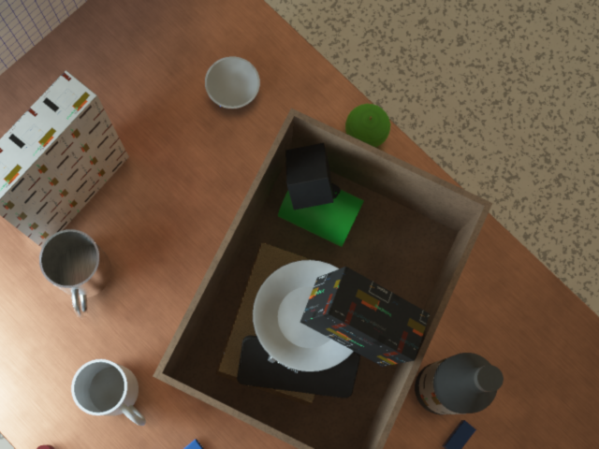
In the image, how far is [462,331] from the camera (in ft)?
4.38

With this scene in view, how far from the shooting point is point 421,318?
1142 millimetres

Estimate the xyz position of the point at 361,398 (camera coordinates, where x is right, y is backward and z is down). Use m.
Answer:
(0.090, -1.304, 0.252)

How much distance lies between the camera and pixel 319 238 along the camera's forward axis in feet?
4.44

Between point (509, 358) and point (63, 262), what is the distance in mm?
675

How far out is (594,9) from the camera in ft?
7.66

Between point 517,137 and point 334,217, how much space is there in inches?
44.10

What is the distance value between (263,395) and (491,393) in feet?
1.15

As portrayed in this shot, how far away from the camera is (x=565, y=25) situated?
2321 mm

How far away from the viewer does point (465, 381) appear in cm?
107.7

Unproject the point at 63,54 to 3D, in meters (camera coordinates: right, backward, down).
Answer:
(-0.369, -1.405, -0.265)

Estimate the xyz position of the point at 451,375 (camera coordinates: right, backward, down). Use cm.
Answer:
(18.8, -110.9, 18.7)

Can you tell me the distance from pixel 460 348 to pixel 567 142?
1.09 m

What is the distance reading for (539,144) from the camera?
2.25m

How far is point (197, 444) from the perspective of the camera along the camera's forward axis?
1273 mm

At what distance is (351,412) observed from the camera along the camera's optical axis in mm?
1299

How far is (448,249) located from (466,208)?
129mm

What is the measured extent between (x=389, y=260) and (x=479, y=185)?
93.6 centimetres
